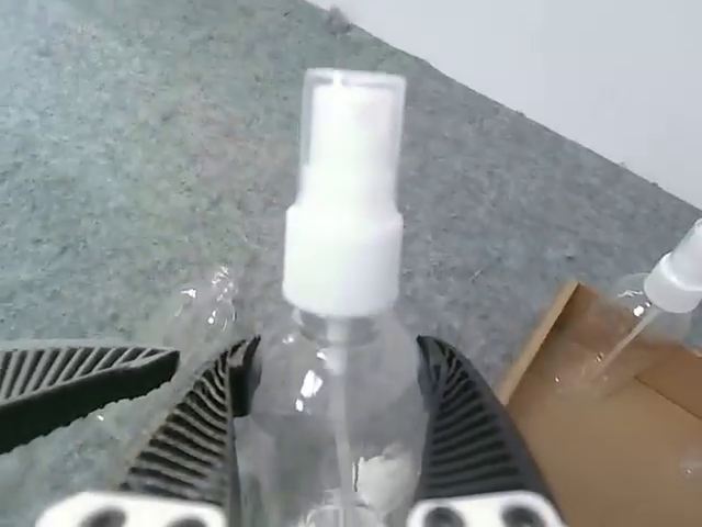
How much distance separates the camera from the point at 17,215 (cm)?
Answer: about 34.8 cm
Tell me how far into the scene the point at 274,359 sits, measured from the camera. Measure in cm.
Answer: about 10.9 cm
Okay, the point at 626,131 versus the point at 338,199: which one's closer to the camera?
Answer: the point at 338,199
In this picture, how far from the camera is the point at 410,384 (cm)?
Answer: about 11.3 cm
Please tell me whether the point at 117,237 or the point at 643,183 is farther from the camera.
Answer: the point at 643,183
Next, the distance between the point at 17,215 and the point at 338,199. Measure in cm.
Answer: about 35.1 cm
